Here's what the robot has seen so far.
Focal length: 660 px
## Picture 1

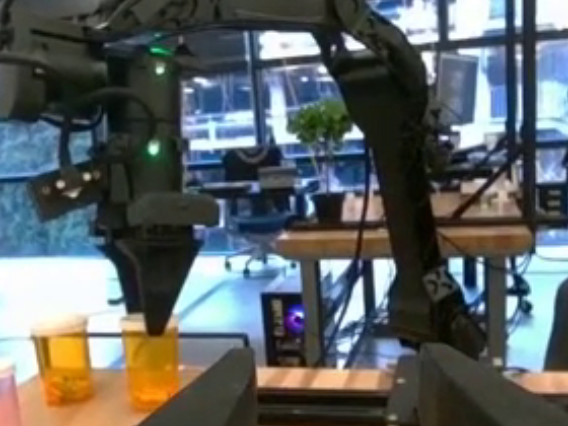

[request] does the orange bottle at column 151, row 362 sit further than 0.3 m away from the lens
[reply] Yes
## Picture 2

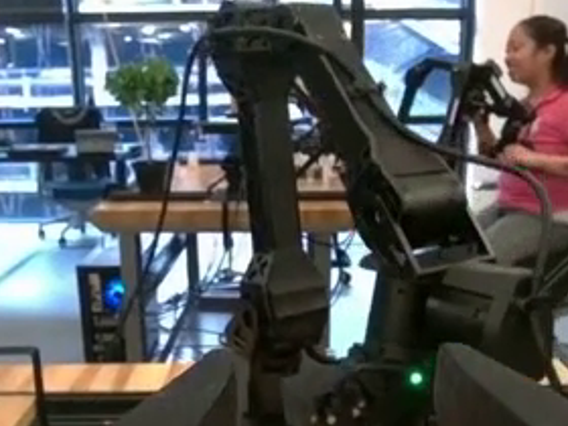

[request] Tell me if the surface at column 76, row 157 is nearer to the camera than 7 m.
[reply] Yes
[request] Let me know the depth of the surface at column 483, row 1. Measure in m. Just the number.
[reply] 3.95
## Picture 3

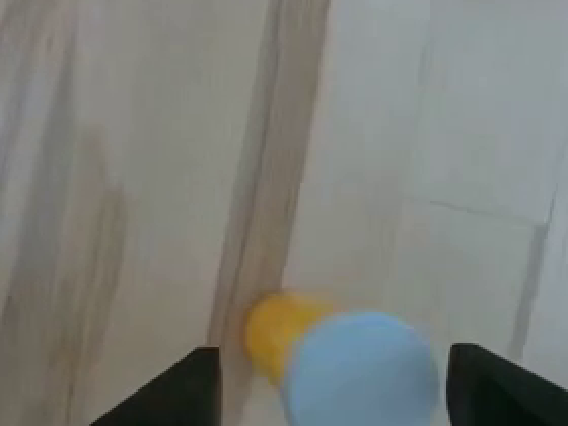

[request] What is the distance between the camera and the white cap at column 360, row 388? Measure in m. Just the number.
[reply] 0.10
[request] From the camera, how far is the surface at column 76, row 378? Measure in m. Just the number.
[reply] 0.16
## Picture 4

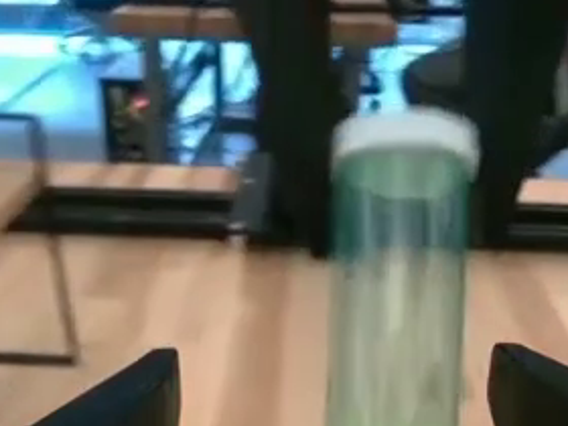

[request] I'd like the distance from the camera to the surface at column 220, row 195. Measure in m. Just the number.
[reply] 0.68
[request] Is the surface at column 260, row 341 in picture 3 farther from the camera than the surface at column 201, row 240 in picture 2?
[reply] No
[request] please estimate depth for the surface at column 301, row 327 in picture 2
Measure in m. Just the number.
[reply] 0.62
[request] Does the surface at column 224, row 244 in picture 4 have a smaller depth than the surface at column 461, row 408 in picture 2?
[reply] No
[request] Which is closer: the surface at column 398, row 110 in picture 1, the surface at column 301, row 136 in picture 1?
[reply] surface at column 398, row 110 in picture 1
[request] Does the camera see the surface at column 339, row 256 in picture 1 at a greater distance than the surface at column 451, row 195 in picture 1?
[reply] No
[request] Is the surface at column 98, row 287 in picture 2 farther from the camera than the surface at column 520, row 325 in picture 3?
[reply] Yes
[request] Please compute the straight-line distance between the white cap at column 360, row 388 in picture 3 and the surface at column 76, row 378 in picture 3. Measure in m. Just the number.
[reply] 0.08
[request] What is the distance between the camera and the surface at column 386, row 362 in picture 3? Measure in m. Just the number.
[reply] 0.10
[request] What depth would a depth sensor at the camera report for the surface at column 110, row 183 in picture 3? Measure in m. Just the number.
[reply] 0.16
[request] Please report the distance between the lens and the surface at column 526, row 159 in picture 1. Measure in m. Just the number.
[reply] 2.27
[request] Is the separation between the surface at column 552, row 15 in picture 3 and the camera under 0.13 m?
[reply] No
